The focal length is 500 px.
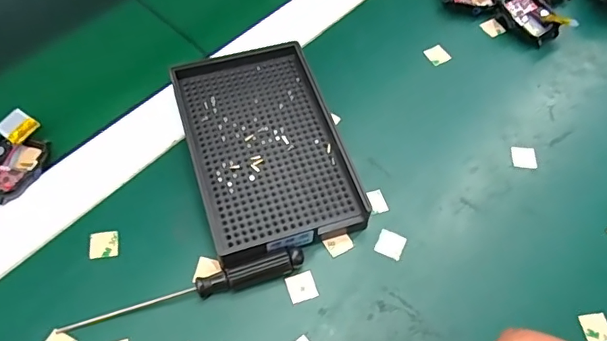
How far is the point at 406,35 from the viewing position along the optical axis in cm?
38.3

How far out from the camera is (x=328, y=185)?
0.298m

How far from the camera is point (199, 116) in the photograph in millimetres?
316

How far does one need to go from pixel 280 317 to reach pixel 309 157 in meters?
0.098

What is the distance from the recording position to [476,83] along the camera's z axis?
1.196 feet

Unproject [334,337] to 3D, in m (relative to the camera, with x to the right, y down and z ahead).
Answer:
(0.016, 0.090, 0.267)

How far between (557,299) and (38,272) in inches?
11.50

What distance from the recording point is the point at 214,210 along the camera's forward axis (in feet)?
0.938

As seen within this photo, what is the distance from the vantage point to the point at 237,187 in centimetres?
29.4

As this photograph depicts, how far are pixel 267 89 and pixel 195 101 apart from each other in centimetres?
4.8

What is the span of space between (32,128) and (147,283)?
0.431 ft

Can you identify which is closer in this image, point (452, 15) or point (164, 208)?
point (164, 208)

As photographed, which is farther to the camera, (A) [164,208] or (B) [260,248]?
(A) [164,208]

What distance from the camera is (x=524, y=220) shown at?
307mm

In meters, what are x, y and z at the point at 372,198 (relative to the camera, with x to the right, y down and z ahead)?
(0.043, 0.017, 0.308)

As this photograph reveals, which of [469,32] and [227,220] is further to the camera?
[469,32]

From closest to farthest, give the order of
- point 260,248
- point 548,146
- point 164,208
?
point 260,248 → point 164,208 → point 548,146

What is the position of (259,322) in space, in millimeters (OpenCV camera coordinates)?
(-24, 82, 268)

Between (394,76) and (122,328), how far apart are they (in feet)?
0.811

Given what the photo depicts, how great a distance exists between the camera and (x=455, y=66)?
1.211 feet

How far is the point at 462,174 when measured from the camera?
32.2 cm

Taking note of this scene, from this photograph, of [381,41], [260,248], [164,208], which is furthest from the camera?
[381,41]

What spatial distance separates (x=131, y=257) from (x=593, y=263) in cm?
27.3
